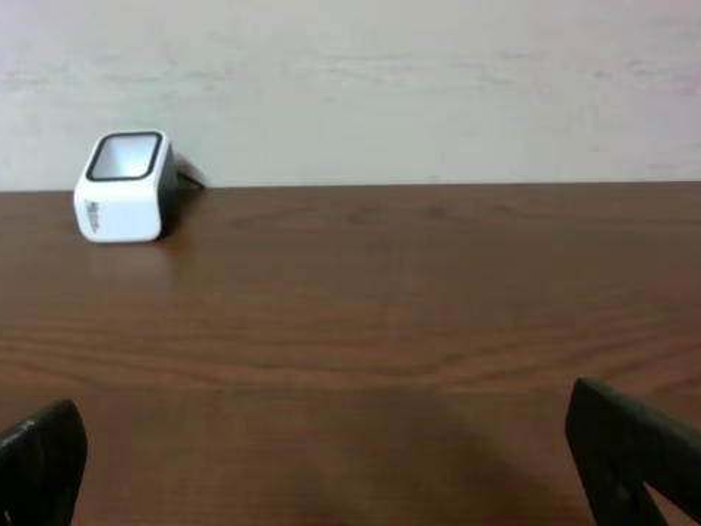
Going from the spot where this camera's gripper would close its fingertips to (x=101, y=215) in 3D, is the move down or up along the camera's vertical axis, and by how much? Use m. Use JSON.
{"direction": "up", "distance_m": 0.083}

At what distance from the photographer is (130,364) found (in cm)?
33.2

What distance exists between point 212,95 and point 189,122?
0.045 m

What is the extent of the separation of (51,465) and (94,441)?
0.234 meters

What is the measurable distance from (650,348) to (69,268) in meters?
0.498

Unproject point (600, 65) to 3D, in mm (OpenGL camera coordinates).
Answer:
(275, 219, -541)

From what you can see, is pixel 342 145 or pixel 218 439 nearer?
pixel 218 439

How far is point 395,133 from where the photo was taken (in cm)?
57.7

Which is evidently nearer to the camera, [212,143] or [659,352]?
[659,352]

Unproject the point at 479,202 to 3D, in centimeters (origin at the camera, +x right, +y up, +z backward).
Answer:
(14.9, 7.1, -56.4)

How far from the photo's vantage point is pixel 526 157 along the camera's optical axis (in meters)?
0.594

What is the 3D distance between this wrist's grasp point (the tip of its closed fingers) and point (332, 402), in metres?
0.218

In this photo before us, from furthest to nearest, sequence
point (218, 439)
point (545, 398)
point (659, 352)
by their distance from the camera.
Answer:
point (659, 352), point (545, 398), point (218, 439)

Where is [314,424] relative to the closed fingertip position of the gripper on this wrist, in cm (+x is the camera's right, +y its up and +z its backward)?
(-1.5, -6.5, -19.6)

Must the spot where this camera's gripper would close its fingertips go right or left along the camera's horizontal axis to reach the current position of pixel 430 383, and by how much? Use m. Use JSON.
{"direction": "right", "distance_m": 0.060}

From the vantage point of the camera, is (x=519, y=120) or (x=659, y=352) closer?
(x=659, y=352)

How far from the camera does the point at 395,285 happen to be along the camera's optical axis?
1.373ft

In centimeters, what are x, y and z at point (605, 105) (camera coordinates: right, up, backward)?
(29.1, 18.0, -56.3)

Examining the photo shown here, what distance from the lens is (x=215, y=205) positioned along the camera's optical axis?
1.842ft

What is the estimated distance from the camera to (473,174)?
605 millimetres

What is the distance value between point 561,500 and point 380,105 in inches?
17.36

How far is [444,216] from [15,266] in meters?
0.448

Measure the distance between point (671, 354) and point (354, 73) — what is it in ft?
1.330

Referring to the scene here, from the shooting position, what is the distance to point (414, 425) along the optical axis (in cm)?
29.1

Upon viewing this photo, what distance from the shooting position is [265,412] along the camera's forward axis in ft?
0.976

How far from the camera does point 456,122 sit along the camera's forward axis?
0.570 meters

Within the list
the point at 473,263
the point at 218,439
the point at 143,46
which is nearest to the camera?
the point at 218,439
